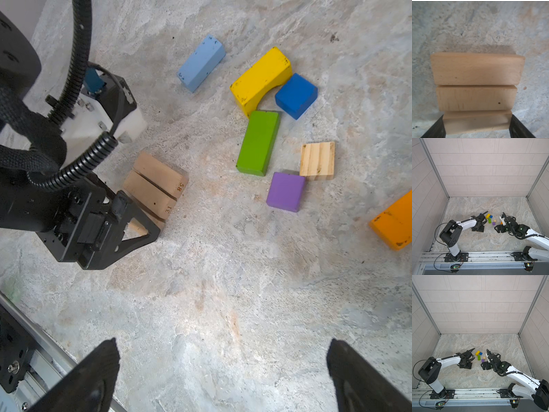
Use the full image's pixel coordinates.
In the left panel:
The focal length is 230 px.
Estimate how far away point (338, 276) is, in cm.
20.5
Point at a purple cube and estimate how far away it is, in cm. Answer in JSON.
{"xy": [285, 191], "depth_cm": 21.8}
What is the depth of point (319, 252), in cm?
21.3
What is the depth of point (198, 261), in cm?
25.7
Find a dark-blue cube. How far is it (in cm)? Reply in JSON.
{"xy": [295, 95], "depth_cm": 22.9}
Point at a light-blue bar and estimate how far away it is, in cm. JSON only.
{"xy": [202, 62], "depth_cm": 28.2}
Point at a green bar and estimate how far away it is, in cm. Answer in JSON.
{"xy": [257, 142], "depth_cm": 23.7}
